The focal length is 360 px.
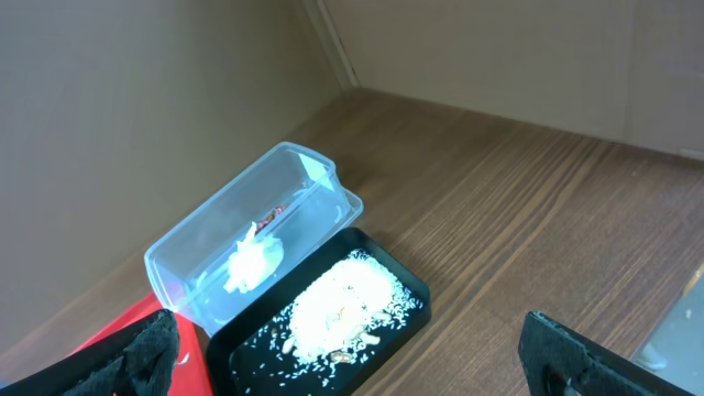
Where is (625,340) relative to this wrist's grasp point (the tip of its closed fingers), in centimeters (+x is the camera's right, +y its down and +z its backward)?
(25.7, 9.9, -23.4)

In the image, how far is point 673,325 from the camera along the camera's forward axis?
0.32m

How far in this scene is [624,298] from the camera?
353mm

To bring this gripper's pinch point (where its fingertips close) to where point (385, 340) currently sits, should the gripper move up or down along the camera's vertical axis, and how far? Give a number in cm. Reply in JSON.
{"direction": "down", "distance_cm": 13.5}

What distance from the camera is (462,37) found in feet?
1.91

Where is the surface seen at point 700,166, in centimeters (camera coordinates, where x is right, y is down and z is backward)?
(41.6, -3.6, -41.9)

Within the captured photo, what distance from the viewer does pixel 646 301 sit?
0.34 m

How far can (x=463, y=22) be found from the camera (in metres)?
0.56

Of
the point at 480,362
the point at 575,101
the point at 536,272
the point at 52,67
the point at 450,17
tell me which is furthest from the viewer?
the point at 52,67

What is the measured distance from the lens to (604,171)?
0.47 meters

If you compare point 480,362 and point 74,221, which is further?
point 74,221

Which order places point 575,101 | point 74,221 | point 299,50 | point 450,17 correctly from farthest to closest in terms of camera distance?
point 299,50
point 74,221
point 450,17
point 575,101

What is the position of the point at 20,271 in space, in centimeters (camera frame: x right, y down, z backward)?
(-65.9, 15.0, -71.0)

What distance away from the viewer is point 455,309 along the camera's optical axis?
1.360ft

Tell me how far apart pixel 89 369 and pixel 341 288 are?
17.50 inches

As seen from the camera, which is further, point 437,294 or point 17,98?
point 17,98

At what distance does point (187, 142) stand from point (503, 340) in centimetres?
72.8

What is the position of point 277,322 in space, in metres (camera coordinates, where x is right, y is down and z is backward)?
(-0.099, 0.176, -0.498)

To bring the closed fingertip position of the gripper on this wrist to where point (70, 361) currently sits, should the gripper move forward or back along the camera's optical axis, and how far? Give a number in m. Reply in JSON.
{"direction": "back", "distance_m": 0.030}

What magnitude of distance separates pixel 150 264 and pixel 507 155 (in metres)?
0.59

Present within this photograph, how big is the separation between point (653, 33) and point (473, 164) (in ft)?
0.86

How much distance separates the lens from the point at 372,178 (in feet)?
2.12

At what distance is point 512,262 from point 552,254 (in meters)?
0.04

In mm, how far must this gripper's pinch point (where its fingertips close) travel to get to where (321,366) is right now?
376

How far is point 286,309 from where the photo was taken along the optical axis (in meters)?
0.51

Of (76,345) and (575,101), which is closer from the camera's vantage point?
(575,101)

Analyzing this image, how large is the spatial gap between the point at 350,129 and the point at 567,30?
0.45 meters
